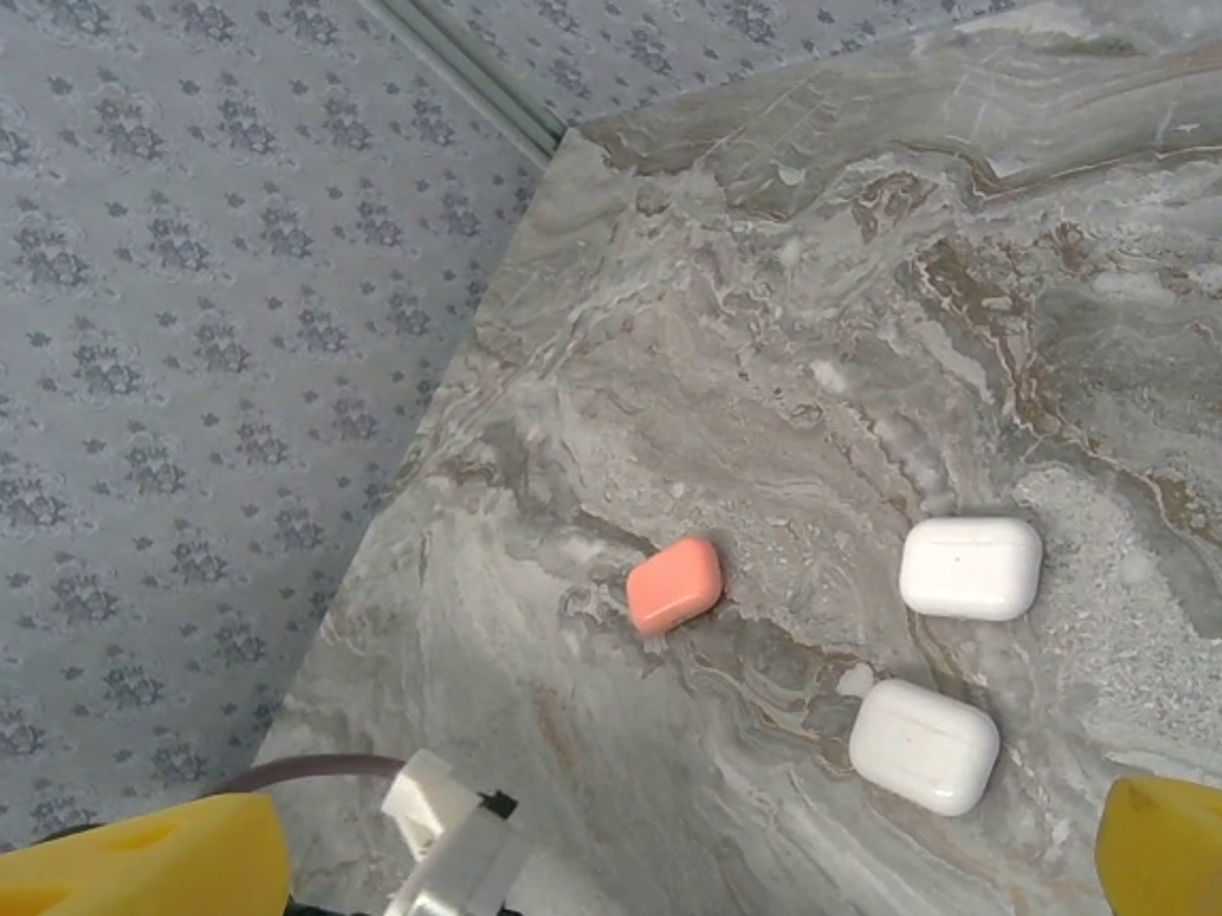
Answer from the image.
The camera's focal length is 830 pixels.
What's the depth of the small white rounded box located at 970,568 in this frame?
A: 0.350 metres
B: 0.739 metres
A: 0.350 metres
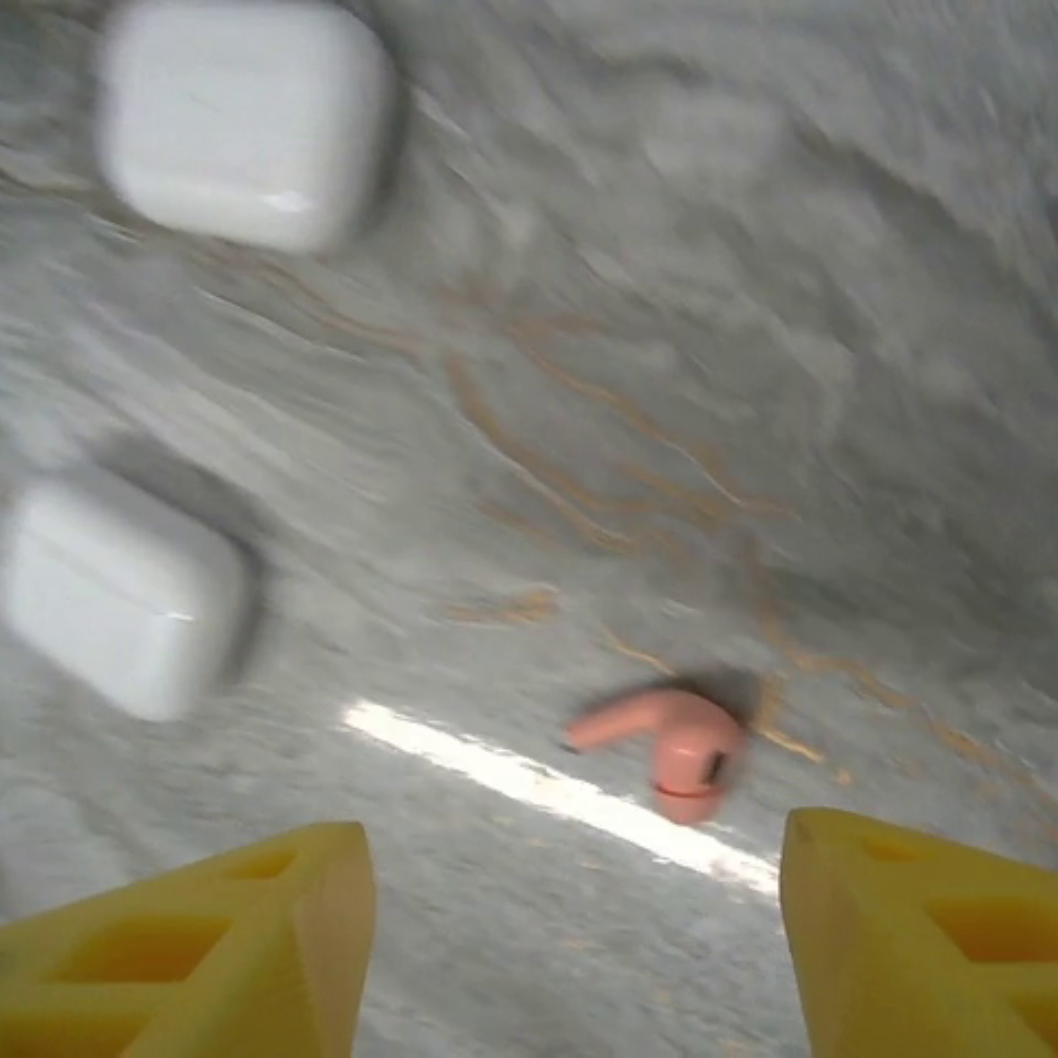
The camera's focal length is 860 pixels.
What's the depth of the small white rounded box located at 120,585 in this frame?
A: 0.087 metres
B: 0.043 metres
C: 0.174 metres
C: 0.174 metres
